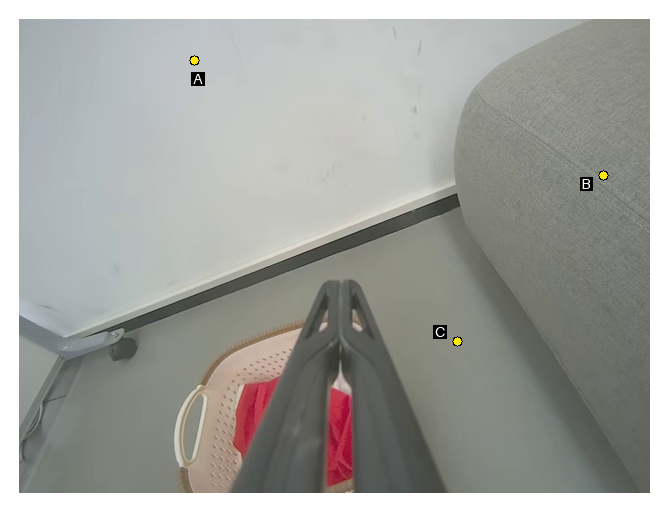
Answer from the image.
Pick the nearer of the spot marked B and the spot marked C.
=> spot marked B
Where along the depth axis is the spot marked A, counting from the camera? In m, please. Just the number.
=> 0.528
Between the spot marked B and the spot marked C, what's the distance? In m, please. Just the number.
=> 0.353
